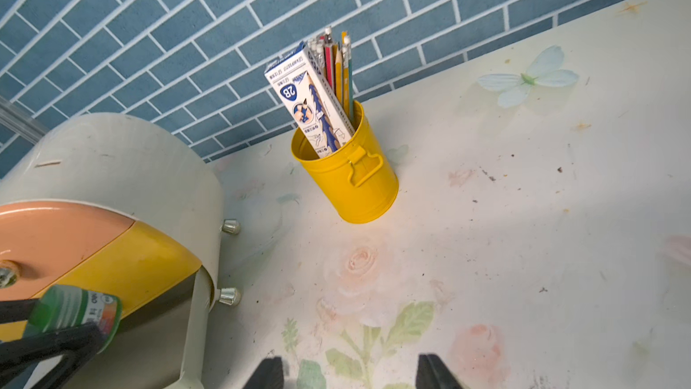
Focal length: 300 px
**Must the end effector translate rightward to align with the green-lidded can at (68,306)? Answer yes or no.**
no

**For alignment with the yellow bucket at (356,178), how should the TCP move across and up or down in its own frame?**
The gripper should go 1.5 centimetres right and 4.7 centimetres down.

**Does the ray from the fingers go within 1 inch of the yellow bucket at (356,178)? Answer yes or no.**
no

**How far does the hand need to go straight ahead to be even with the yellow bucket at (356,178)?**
That'd be 25.0 centimetres.

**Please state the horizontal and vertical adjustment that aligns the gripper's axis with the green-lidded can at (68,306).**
Go 14.2 centimetres left and 2.8 centimetres down.

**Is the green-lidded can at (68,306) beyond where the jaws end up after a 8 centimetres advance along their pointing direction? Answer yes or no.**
no

